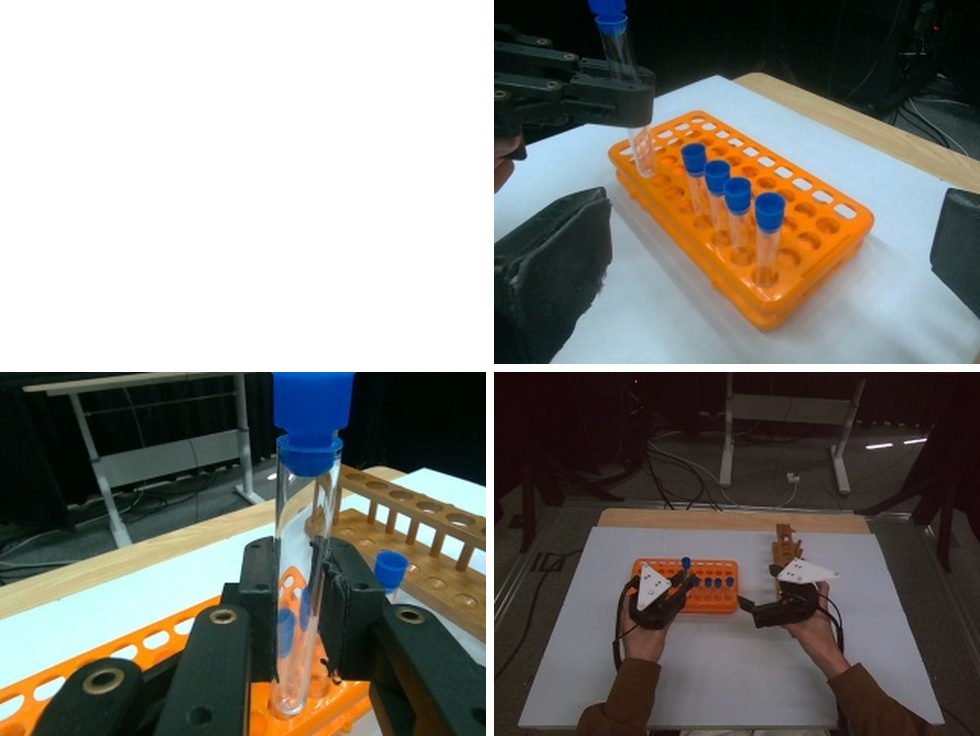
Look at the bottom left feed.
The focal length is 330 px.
Operator: Depth reading at the wooden rack @ 447,564? Use a full sentence.
Robot: The camera sees the wooden rack @ 447,564 at a depth of 32 centimetres.
Operator: Depth reading at pixel 318,589? Use a full sentence.
Robot: The camera sees pixel 318,589 at a depth of 8 centimetres.
Operator: Depth reading at pixel 37,399? Use a full sentence.
Robot: The camera sees pixel 37,399 at a depth of 173 centimetres.
Operator: Depth reading at pixel 372,636? Use a full sentence.
Robot: The camera sees pixel 372,636 at a depth of 7 centimetres.
Operator: Depth reading at pixel 384,416? Use a full sentence.
Robot: The camera sees pixel 384,416 at a depth of 128 centimetres.
Operator: Depth reading at pixel 122,551? Use a full sentence.
Robot: The camera sees pixel 122,551 at a depth of 46 centimetres.
Operator: Estimate the distance between the camera and pixel 460,430. Use a full sentence.
Robot: In camera coordinates, pixel 460,430 has a depth of 101 centimetres.
